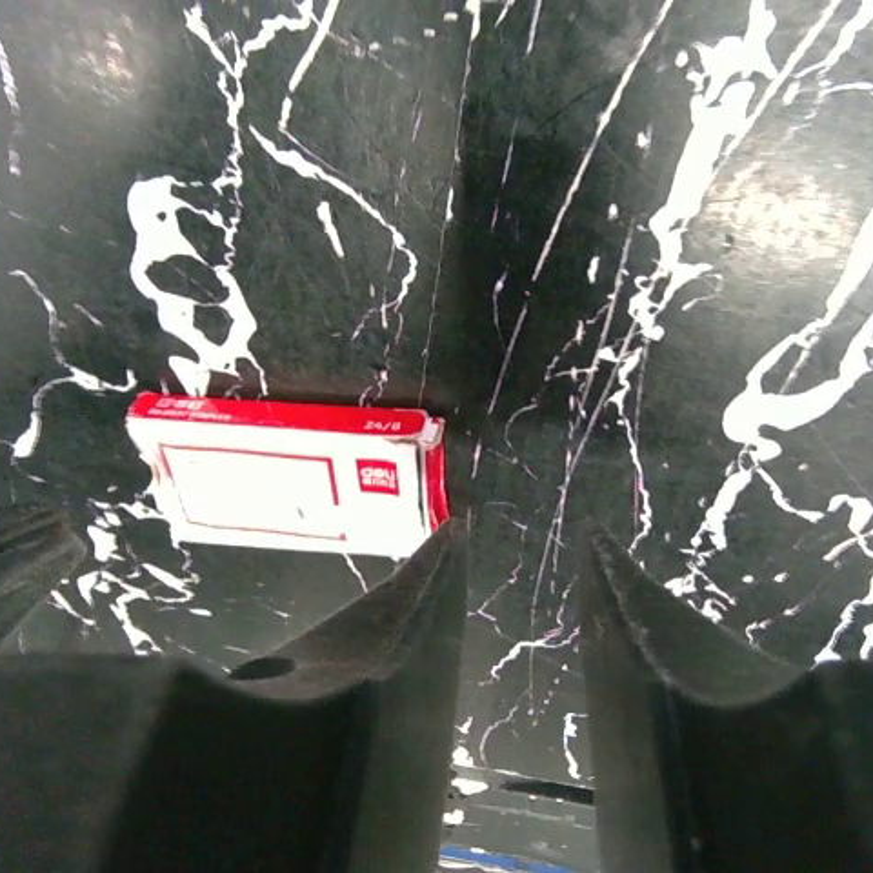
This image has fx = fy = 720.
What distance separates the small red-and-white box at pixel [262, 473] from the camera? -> 16.6 cm
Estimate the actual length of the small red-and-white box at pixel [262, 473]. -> 7.0 cm
